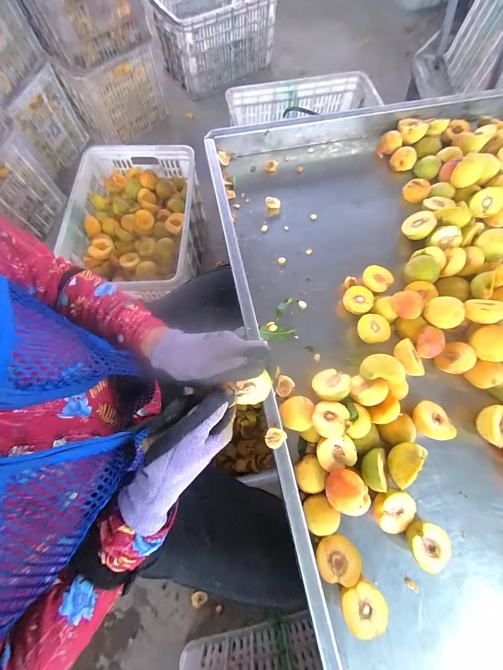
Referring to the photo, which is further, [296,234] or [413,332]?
[296,234]

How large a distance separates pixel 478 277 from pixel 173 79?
5.651 feet

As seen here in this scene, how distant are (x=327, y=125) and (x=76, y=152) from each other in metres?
1.20

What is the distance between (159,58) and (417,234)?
1.72 meters

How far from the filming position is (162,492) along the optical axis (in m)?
0.25

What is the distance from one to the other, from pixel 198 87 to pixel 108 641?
212.6 cm

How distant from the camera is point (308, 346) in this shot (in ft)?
1.56

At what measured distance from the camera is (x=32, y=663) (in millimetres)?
202

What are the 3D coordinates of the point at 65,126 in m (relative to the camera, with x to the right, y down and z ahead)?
(-0.798, -0.896, 1.084)

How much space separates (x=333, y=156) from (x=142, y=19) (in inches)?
38.37

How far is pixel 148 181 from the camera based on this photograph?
85.1 centimetres

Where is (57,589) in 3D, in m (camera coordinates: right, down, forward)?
(-0.174, 0.228, 0.226)

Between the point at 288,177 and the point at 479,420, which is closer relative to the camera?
the point at 479,420

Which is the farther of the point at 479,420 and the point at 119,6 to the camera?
the point at 119,6

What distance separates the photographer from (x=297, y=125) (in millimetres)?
591

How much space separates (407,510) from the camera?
369mm

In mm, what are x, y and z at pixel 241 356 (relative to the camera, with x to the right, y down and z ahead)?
(-11, 24, 280)

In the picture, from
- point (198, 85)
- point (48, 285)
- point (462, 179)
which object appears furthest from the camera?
point (198, 85)

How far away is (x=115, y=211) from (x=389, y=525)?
3.410 ft

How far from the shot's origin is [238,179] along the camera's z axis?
59.5 centimetres

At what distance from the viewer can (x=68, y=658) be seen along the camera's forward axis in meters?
0.22

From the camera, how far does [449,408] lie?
462 millimetres

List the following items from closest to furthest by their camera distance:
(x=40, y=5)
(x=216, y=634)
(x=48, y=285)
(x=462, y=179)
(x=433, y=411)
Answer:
1. (x=48, y=285)
2. (x=433, y=411)
3. (x=462, y=179)
4. (x=216, y=634)
5. (x=40, y=5)
